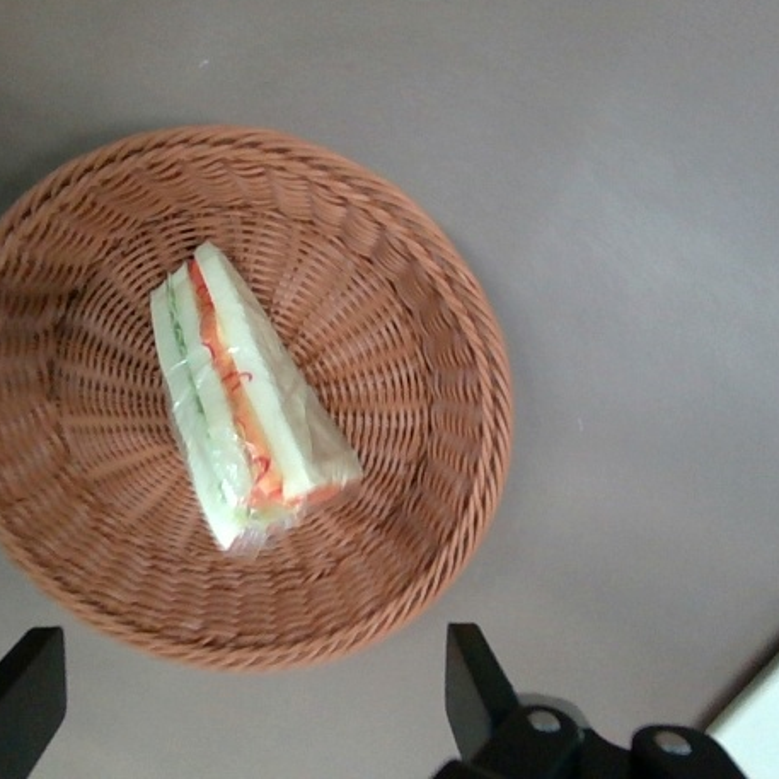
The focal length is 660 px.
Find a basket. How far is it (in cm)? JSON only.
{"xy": [40, 473], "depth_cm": 37.3}
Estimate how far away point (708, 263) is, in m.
0.361
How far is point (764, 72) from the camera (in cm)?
33.4
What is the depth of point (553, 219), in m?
0.358
